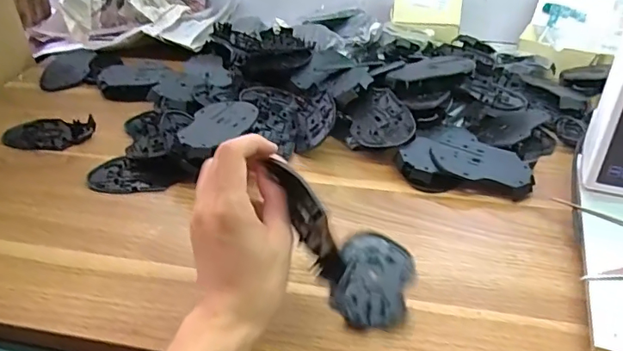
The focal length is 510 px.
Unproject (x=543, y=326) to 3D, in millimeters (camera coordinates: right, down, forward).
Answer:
(193, 126, 421)

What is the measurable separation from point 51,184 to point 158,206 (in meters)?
0.145

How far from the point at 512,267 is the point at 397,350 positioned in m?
0.152

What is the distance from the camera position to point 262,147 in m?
0.370

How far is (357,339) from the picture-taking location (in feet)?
1.355

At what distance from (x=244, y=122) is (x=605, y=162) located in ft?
1.300

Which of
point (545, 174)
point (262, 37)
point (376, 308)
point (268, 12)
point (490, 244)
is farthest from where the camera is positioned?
point (268, 12)

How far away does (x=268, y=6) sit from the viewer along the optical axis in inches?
43.14

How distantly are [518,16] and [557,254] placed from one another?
0.600 metres

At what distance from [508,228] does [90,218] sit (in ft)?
1.445

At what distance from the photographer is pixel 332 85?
69.2 cm

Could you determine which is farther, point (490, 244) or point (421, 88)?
point (421, 88)

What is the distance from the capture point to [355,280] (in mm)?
462

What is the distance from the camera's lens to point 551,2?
36.78 inches

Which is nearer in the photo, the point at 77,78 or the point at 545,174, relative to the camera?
the point at 545,174

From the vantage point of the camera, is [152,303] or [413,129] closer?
[152,303]

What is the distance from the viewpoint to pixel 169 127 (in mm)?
624

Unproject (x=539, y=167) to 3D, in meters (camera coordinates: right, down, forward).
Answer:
(0.274, -0.010, 0.606)

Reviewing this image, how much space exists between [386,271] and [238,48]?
53.7 centimetres

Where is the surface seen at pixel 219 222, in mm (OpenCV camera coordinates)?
(-62, 31, 339)

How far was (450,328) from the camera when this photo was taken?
0.424 meters

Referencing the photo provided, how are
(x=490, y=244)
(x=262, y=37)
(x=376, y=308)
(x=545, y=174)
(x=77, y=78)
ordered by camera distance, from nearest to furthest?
(x=376, y=308)
(x=490, y=244)
(x=545, y=174)
(x=77, y=78)
(x=262, y=37)

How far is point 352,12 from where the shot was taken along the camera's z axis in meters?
0.967
